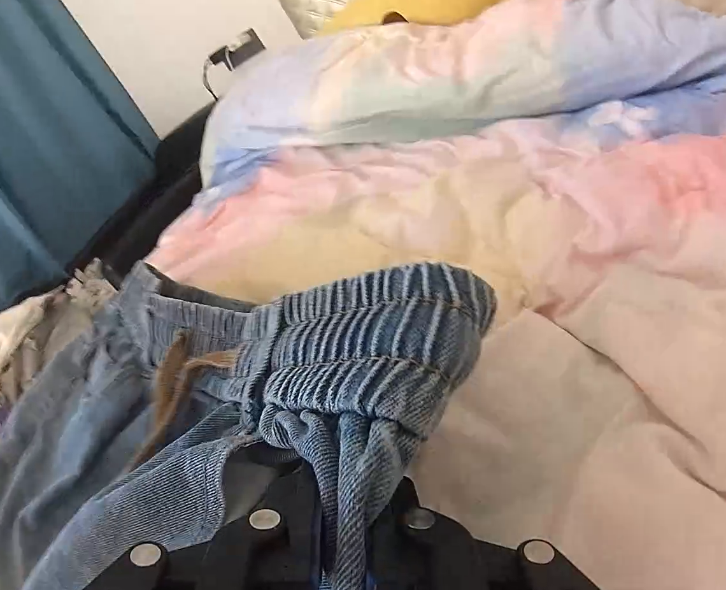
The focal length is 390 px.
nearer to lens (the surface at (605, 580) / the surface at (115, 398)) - the surface at (605, 580)
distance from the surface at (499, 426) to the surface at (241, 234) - 12.3 in
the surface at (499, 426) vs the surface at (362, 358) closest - the surface at (362, 358)
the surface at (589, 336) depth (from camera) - 6.7 in
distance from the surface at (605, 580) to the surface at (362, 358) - 5.1 in
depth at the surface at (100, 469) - 8.1 in
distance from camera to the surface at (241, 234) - 15.1 in
